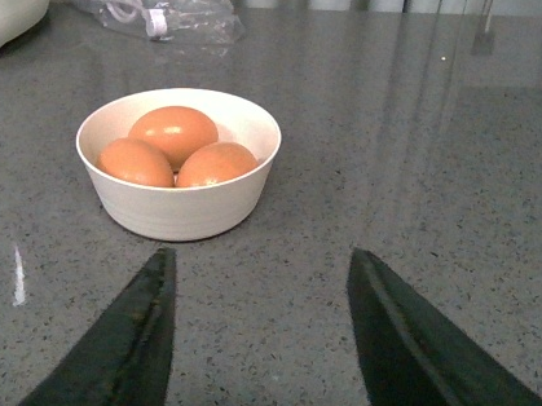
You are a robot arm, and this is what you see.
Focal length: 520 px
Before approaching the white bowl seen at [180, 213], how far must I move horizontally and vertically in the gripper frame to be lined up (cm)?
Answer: 2.5 centimetres to the left, 9.5 centimetres down
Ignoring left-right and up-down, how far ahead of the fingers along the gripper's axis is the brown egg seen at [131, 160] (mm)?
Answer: about 167 millimetres
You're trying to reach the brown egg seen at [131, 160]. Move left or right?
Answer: left
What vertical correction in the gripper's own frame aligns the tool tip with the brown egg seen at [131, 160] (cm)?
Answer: 7.9 centimetres down
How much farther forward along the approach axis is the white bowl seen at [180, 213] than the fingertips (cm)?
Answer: about 14.0 centimetres
